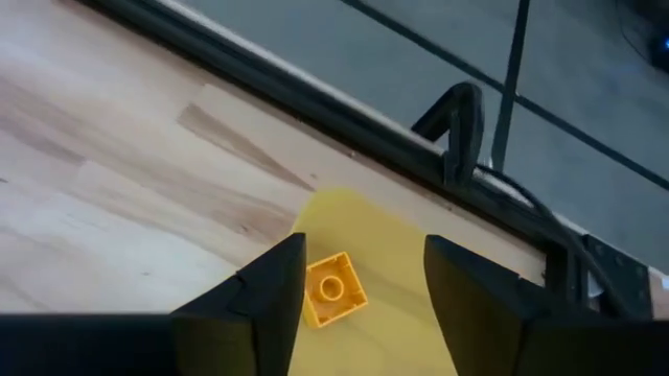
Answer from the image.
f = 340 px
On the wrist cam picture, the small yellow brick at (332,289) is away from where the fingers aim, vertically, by 65 millimetres down.
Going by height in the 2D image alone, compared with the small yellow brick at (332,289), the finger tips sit higher.
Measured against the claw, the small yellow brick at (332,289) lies left.
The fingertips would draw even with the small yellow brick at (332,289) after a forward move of 65 millimetres.
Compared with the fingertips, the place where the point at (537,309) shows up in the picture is lower.
